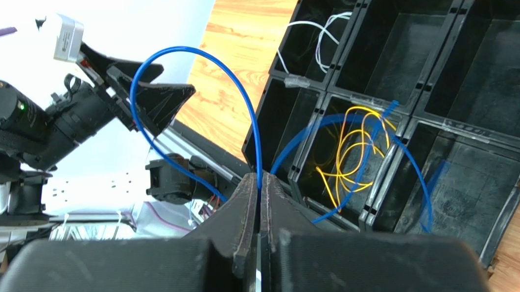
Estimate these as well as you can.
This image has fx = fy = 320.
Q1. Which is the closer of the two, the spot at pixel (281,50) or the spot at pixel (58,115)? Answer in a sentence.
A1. Of the spot at pixel (281,50) and the spot at pixel (58,115), the one in front from the camera's view is the spot at pixel (58,115).

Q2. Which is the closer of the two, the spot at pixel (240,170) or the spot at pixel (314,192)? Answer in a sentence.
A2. Of the spot at pixel (240,170) and the spot at pixel (314,192), the one in front from the camera's view is the spot at pixel (314,192).

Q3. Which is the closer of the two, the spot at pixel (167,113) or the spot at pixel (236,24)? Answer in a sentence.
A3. Of the spot at pixel (167,113) and the spot at pixel (236,24), the one in front from the camera's view is the spot at pixel (167,113).

